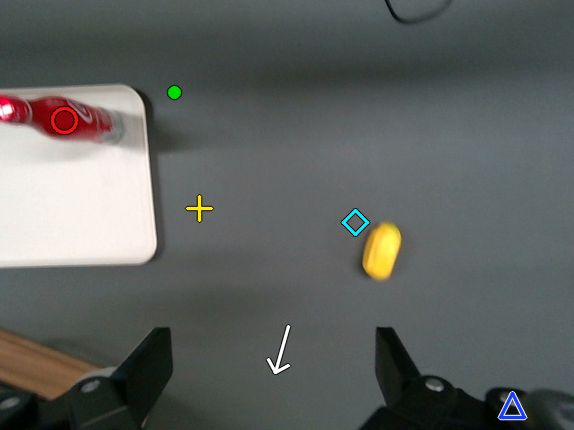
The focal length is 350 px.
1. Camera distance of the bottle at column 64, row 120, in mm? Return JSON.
{"answer_mm": 391}
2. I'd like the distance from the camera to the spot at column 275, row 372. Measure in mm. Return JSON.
{"answer_mm": 568}
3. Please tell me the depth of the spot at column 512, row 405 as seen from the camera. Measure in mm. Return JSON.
{"answer_mm": 84}
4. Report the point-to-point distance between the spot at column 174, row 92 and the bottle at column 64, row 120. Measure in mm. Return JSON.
{"answer_mm": 165}
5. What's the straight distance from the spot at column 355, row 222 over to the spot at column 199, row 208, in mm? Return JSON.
{"answer_mm": 241}
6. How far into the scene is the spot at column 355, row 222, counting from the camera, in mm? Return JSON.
{"answer_mm": 534}
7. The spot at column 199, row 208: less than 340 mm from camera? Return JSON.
{"answer": false}
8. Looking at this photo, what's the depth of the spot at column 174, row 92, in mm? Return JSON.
{"answer_mm": 510}
